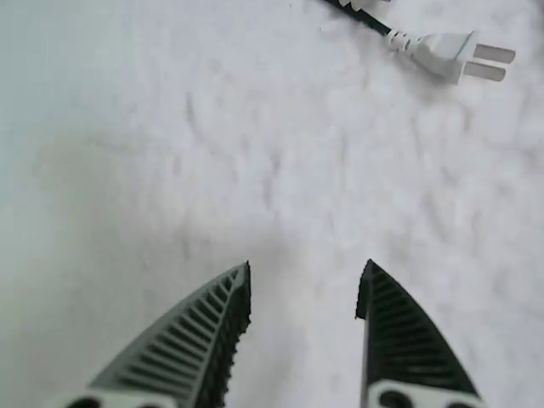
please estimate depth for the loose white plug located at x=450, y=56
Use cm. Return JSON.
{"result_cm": 14.7}
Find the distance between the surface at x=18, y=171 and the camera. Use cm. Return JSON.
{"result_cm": 17.8}
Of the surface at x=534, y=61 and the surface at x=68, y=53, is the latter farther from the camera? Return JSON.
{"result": true}
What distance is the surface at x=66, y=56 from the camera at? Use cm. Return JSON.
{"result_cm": 18.3}
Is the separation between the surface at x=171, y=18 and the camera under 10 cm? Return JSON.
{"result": false}
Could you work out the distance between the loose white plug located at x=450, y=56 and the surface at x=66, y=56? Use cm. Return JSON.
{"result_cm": 16.8}
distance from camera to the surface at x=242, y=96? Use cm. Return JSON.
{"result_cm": 16.7}
